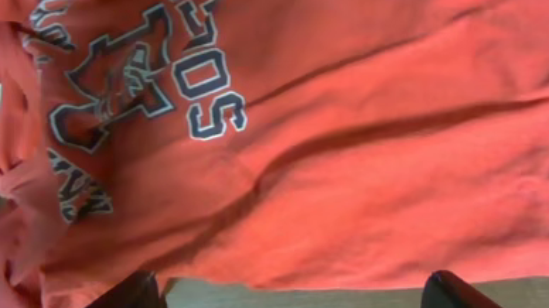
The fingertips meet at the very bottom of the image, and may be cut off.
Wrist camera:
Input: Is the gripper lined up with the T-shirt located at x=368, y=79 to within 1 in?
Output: no
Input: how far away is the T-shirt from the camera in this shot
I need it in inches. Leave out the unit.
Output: 10.9
